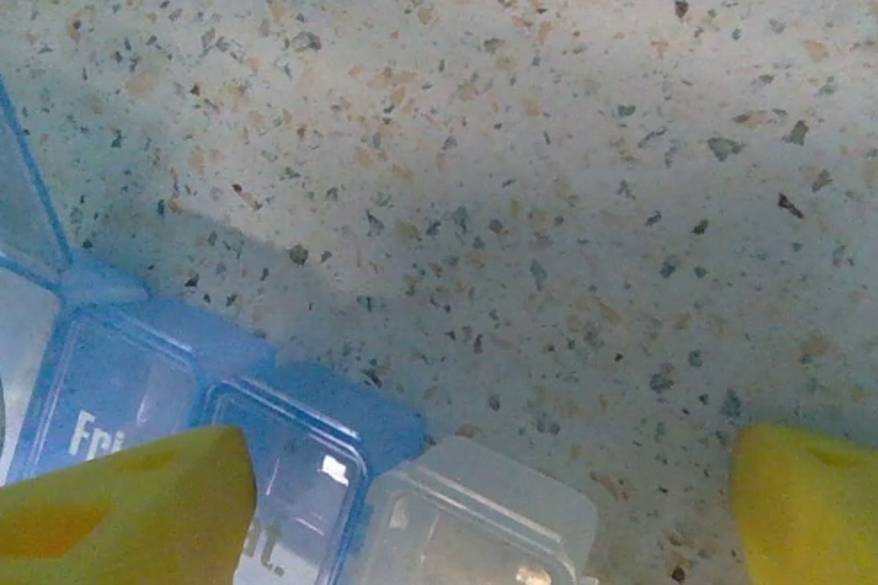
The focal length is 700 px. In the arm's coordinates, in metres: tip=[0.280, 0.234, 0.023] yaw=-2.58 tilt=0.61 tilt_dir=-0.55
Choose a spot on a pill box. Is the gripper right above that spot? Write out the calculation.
Pill box: pixel (292, 443)
Spot straight below the gripper: (512, 439)
Error right in the image ≈ -0.027 m
Error up in the image ≈ 0.002 m
Image right, in the arm's axes = (cos(yaw), sin(yaw)) = (cos(-2.58), sin(-2.58)) = (-0.846, -0.533)
Image up, in the arm's axes = (-sin(yaw), cos(yaw)) = (0.533, -0.846)
Move = error right * image right + error up * image up = -0.027 * (-0.846, -0.533) + 0.002 * (0.533, -0.846) = (0.024, 0.013) m
Target = tip + move = (0.280, 0.234) + (0.024, 0.013) = (0.304, 0.247) m
Distance to move = sqrt(0.024^2 + 0.013^2) = 0.027 m
Lined up (within 0.02 m)? 0.027 >= 0.02, so no
